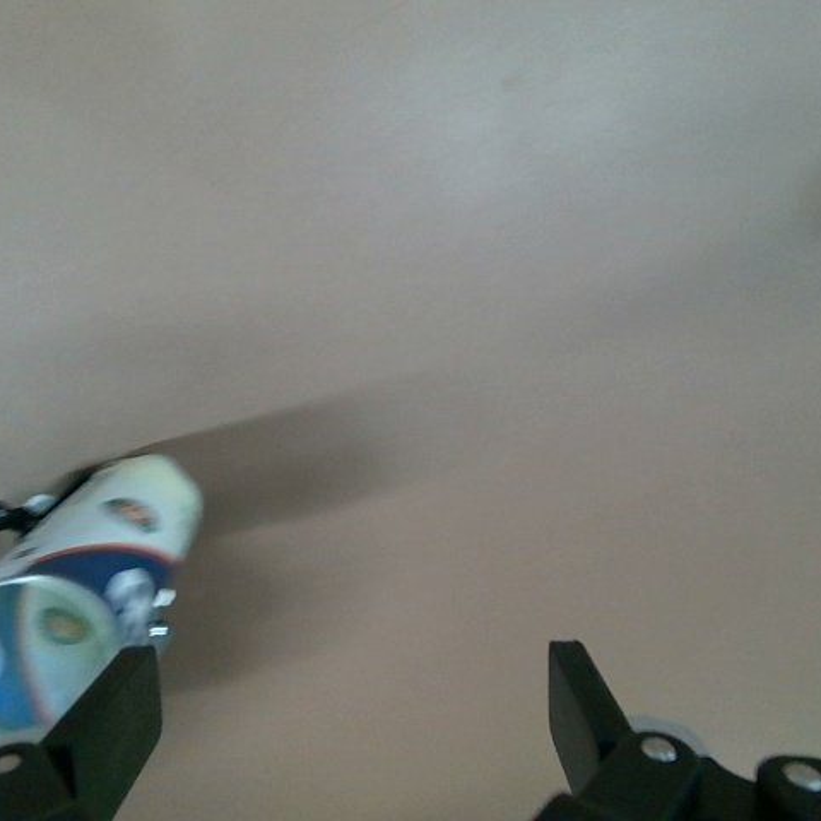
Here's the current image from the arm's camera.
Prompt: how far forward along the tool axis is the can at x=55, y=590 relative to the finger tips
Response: Close to 0.121 m.

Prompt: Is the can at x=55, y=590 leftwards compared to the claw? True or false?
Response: true

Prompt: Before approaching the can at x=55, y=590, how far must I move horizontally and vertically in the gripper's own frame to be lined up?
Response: The gripper should go 0.138 m to the left and 0.032 m down.

